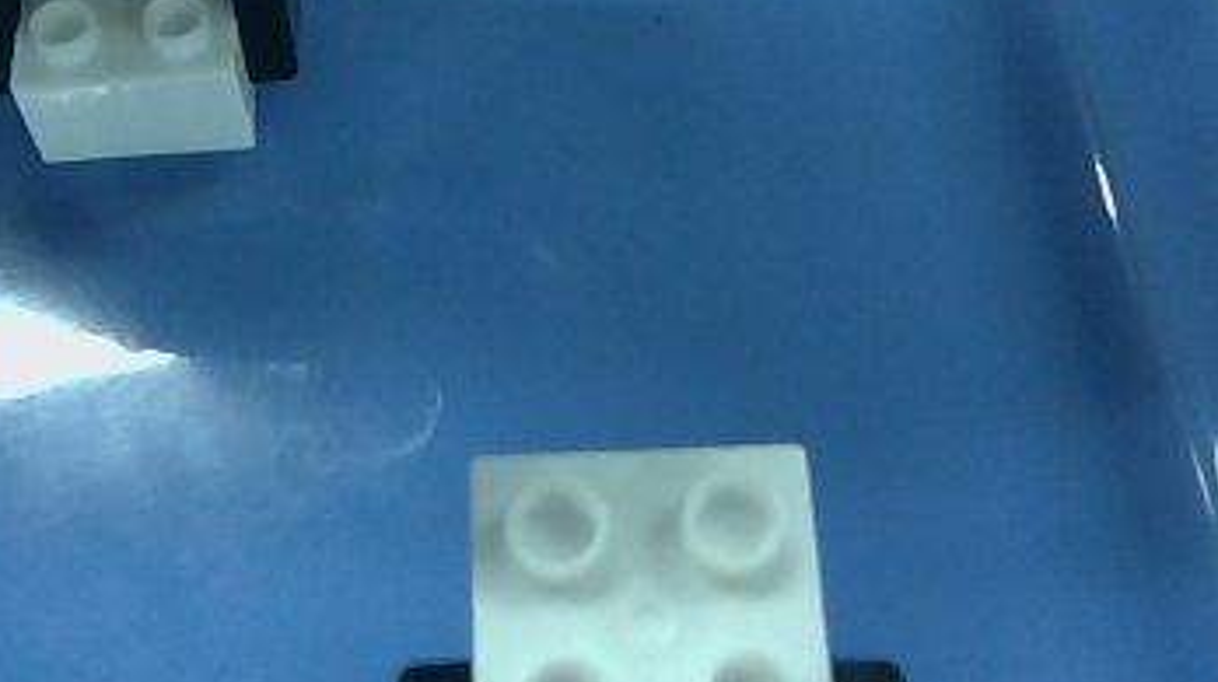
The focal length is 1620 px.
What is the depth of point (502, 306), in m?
0.24
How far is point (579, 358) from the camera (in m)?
0.23
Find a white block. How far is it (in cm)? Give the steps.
Pixel: (649, 606)
Edges: (475, 635), (825, 623)
Apparent span = √((825 − 475)² + (635 − 623)²) = 350 px
Real span ≈ 3.1 cm
Depth = focal length × real span ÷ apparent span = 1620 × 3.1 ÷ 350 = 14.3 cm
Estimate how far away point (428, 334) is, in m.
0.24
